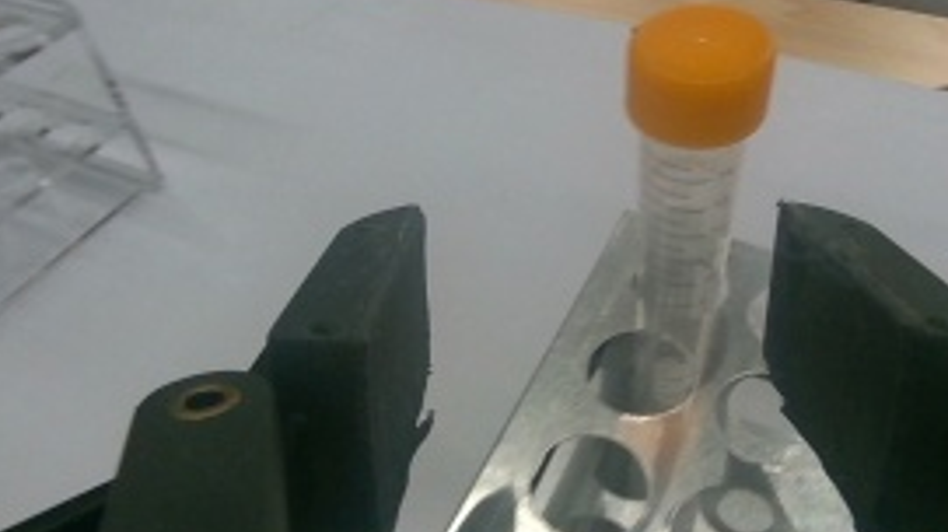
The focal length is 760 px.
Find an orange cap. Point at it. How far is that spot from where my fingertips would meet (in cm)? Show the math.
Where the fingertips would meet: at (605, 317), depth ~ 11.2 cm
Orange cap: at (701, 50), depth ~ 10.5 cm
Forward = object depth - fingertip depth = 10.5 - 11.2 = -0.7 cm
Right of the fingertips ~ 1.3 cm
Down from the fingertips ~ -3.7 cm
Total distance = sqrt(forward**2 + right**2 + down**2) = sqrt((-0.7)**2 + 1.3**2 + (-3.7)**2) = 4.0 cm
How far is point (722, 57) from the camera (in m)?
0.10
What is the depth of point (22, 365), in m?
0.23
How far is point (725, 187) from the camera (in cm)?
12.0
